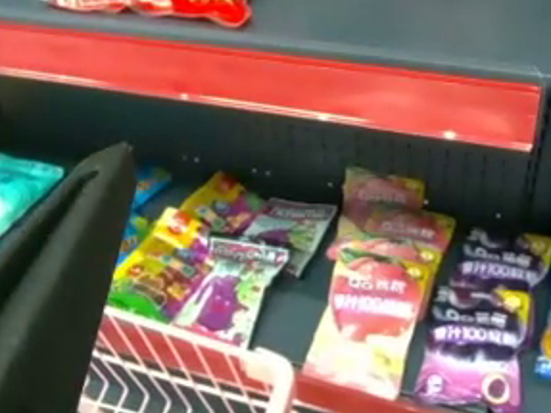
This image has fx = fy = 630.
**Question:** How far are the spot at pixel x=263, y=267 and the spot at pixel x=396, y=206 from each other?
A: 12 centimeters B: 20 centimeters C: 7 centimeters
**Answer:** B

**Question:** Give me the direct distance from the spot at pixel x=365, y=410 to the spot at pixel x=383, y=20.
A: 20 centimeters B: 43 centimeters C: 94 centimeters
**Answer:** B

**Question:** Which is nearer to the camera, would you say: the spot at pixel x=52, y=396 or the spot at pixel x=544, y=58?
A: the spot at pixel x=544, y=58 B: the spot at pixel x=52, y=396
**Answer:** B

**Question:** ok so the spot at pixel x=263, y=267 and the spot at pixel x=383, y=20, which one is further away from the camera in this shot
A: the spot at pixel x=383, y=20 B: the spot at pixel x=263, y=267
**Answer:** B

